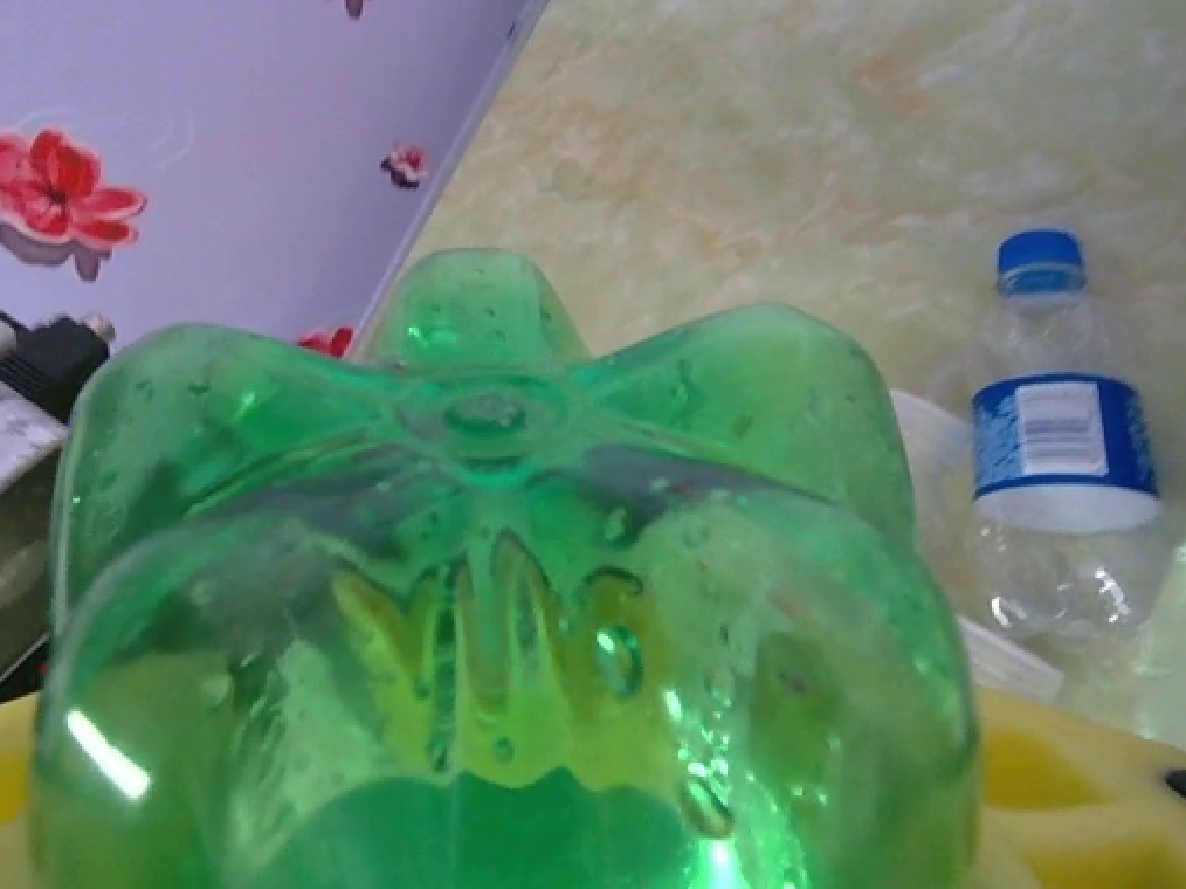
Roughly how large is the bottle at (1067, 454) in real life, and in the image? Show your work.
Real size ≈ 16.0 cm
Opposite edges: (1067, 232), (1067, 649)
Size in the image = 649 - 232 = 417 px
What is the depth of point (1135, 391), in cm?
32.3
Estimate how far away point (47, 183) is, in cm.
59.9
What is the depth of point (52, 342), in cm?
11.7
